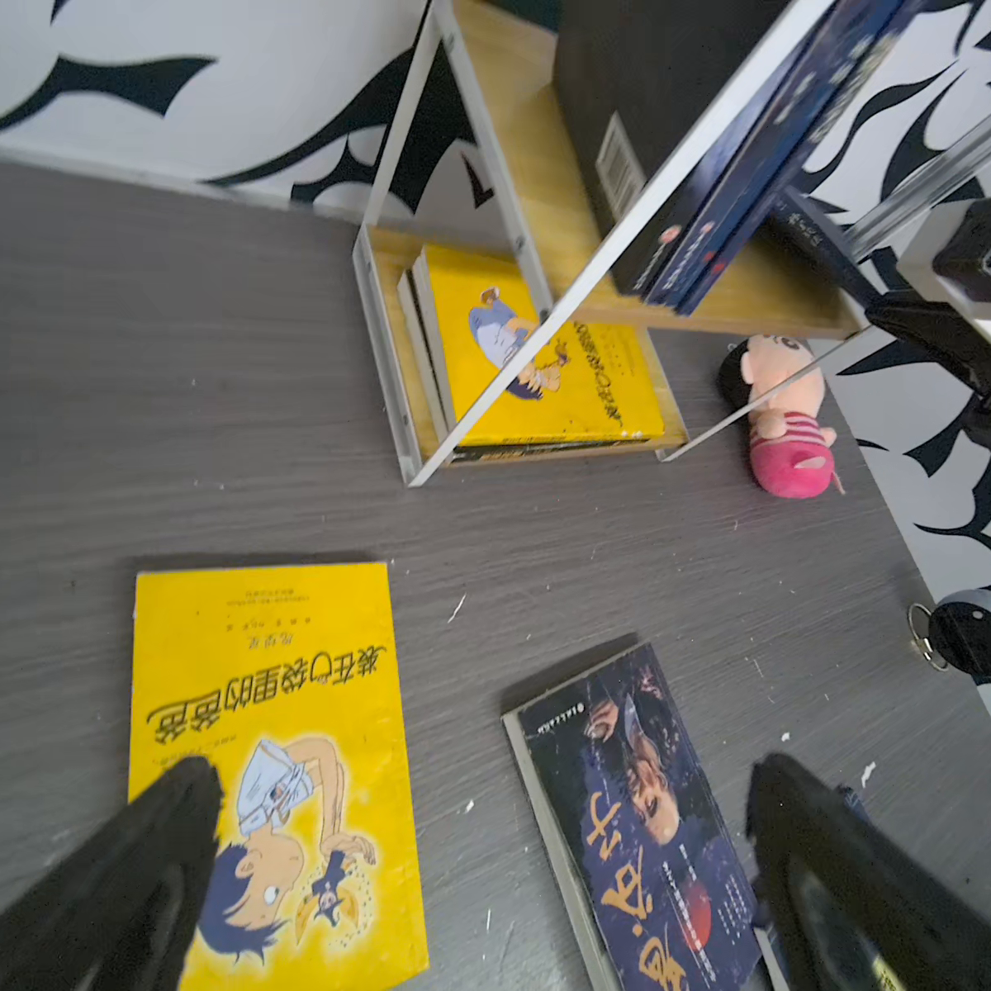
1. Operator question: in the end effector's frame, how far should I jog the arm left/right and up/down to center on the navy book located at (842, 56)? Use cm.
12.4 cm to the right and 12.1 cm up
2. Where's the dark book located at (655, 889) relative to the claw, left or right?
Right
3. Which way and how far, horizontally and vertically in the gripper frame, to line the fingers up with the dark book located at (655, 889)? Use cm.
11.9 cm to the right and 31.0 cm down
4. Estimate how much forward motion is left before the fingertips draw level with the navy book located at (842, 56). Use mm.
~161 mm
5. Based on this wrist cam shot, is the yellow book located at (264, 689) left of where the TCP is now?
Yes
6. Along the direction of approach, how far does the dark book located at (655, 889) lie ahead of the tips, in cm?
~15.2 cm
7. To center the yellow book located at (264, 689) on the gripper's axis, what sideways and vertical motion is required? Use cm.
11.8 cm to the left and 15.3 cm down
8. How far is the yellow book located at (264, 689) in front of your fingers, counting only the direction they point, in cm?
~16.7 cm
